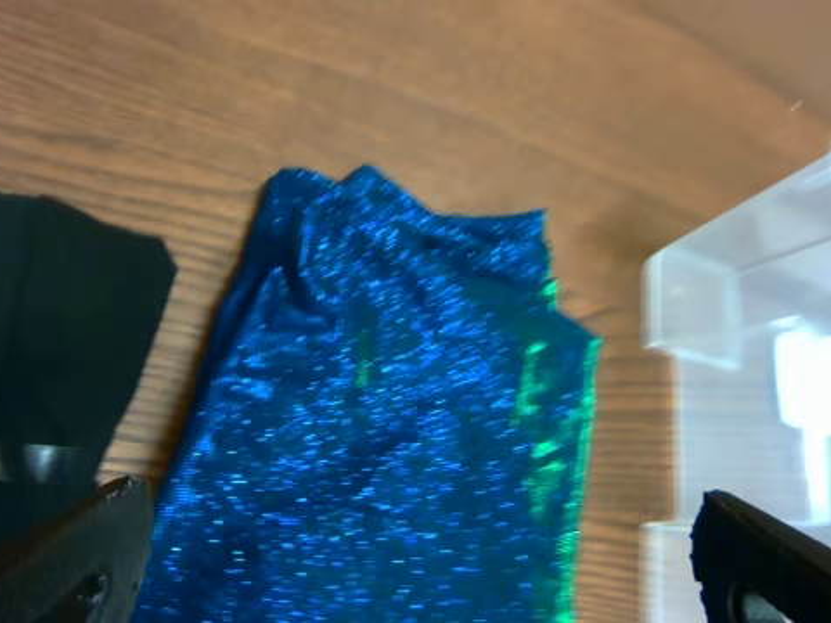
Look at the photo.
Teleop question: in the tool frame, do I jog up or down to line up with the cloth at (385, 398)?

down

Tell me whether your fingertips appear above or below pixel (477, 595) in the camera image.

above

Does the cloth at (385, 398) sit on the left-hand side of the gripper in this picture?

yes

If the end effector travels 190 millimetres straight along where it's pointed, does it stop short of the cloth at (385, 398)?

no

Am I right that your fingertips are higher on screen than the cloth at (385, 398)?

no

